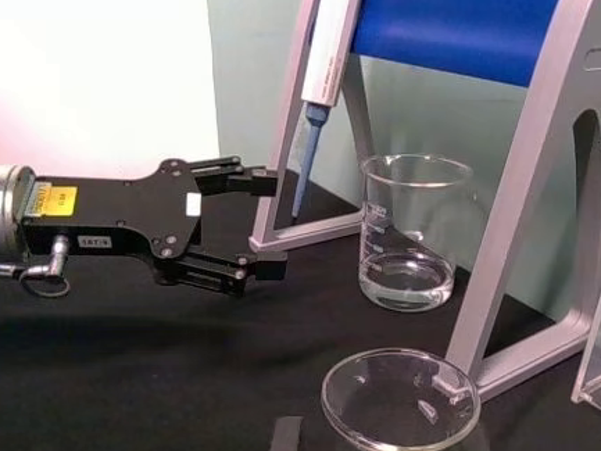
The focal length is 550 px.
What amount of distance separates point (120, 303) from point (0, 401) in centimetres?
13.0

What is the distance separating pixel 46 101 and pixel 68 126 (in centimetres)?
5.2

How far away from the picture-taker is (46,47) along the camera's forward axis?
950 mm

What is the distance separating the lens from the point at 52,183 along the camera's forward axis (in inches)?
13.41

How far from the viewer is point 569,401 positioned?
354 millimetres

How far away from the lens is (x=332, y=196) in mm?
740

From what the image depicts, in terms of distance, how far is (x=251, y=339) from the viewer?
428mm

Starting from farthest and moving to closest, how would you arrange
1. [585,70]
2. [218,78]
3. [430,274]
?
[218,78] → [430,274] → [585,70]

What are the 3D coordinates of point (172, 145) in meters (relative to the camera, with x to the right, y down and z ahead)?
(-0.243, -0.153, 1.095)

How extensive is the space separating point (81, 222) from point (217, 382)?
14.1 cm

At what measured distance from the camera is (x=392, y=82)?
588 mm

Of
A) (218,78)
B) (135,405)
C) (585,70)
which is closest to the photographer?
(585,70)

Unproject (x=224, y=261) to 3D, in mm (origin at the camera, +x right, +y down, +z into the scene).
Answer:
(-43, 21, 320)

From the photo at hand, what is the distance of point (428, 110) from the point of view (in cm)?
55.2

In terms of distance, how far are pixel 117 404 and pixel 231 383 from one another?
0.074 meters

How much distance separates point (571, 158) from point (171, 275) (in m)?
0.311

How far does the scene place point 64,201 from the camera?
1.084 ft

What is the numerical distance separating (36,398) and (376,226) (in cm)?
27.3

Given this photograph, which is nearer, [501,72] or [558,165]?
[501,72]

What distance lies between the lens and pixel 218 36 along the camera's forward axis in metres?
1.007

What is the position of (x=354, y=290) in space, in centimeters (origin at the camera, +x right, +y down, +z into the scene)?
(5.0, 6.0, 50.0)

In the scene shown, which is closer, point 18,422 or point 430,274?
point 18,422

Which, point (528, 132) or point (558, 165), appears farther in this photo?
point (558, 165)
